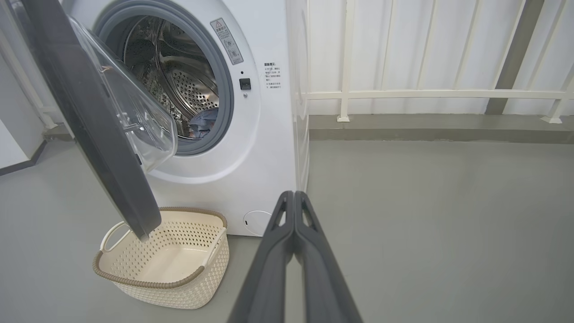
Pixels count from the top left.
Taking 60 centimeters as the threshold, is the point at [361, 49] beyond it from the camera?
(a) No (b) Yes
b

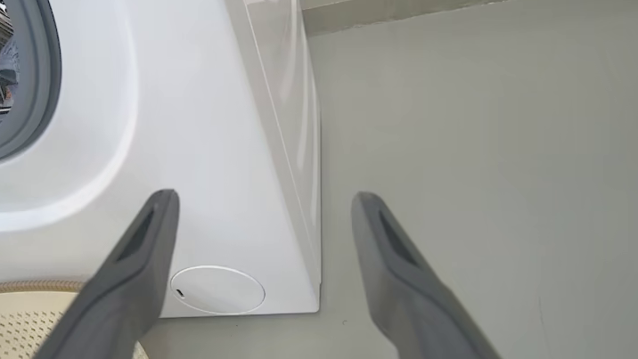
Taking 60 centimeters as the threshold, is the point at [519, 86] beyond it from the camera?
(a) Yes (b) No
a

